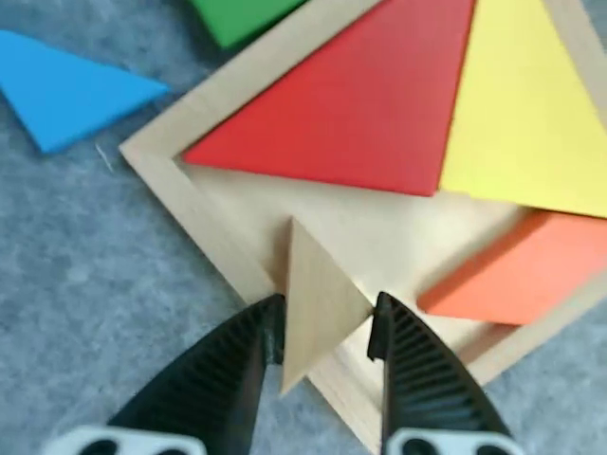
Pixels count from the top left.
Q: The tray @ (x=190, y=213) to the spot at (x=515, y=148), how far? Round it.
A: 9 centimetres
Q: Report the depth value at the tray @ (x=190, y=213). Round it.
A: 12 centimetres
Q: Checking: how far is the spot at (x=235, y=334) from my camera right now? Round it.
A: 10 centimetres
